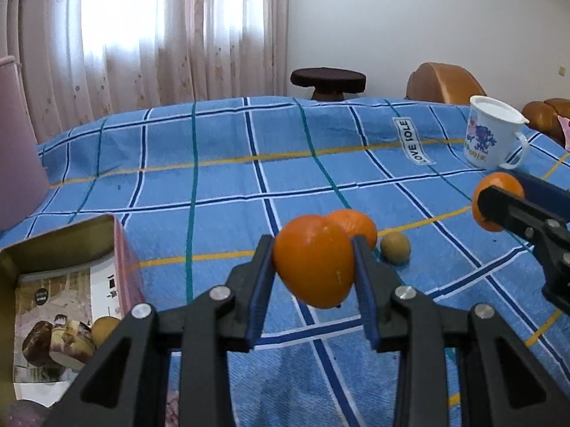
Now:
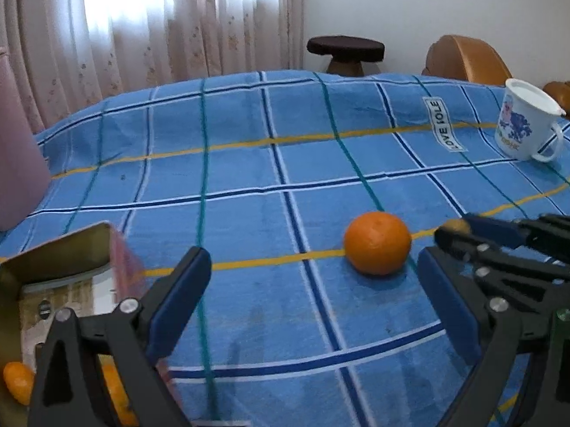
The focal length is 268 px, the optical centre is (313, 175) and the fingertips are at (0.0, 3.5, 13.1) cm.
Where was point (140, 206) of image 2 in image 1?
[135, 210]
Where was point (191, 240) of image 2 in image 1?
[182, 237]
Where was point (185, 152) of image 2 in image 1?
[176, 166]
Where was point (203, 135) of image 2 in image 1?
[193, 152]
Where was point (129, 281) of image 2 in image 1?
[127, 270]
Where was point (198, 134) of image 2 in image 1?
[188, 151]
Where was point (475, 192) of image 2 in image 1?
[440, 197]
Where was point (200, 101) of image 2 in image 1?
[191, 121]
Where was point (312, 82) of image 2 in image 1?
[291, 106]
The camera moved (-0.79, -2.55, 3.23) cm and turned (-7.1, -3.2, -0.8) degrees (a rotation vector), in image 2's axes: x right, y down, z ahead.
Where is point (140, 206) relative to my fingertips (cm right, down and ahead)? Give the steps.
Same point in image 1: (135, 210)
Lens distortion: noticeable, but triangulation still works here
Without the rotation = (135, 210) rotated by (7.1, 3.2, 0.8) degrees = (157, 174)
Shift in y = 174 − 206 = -32 px
Pixels from centre = 174 − 175 = -1 px
Depth = (focal length × move down − pixels from centre × move ahead) ÷ shift = (268 × (-2.55) − (-1) × 3.23) ÷ (-32) = (-683.4 − (-3.23)) ÷ (-32) = -680.17 ÷ (-32) = 21.3 cm
Right of the camera ≈ -16.3 cm
Down from the camera ≈ 2.9 cm
Offset = (right, down, depth) − fingertips = (-16.3, 2.9, 21.3) − (0.0, 3.5, 13.1) = (-16.3, -0.6, 8.2) cm
Would closing now pinch that exact spot? no
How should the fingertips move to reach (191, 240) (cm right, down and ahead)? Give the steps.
Same point in image 1: (182, 237)
Lens distortion: noticeable, but triangulation still works here
Without the rotation = (182, 237) rotated by (7.1, 3.2, 0.8) degrees = (202, 200)
Shift in y = 200 − 240 = -40 px
Pixels from centre = 200 − 175 = 25 px
Depth = (focal length × move down − pixels from centre × move ahead) ÷ shift = (268 × (-2.55) − 25 × 3.23) ÷ (-40) = (-683.4 − 80.75) ÷ (-40) = -764.15 ÷ (-40) = 19.1 cm
Right of the camera ≈ -9.6 cm
Down from the camera ≈ 5.1 cm
Offset = (right, down, depth) − fingertips = (-9.6, 5.1, 19.1) − (0.0, 3.5, 13.1) = (-9.6, 1.6, 6.0) cm
Would closing now pinch that exact spot? no
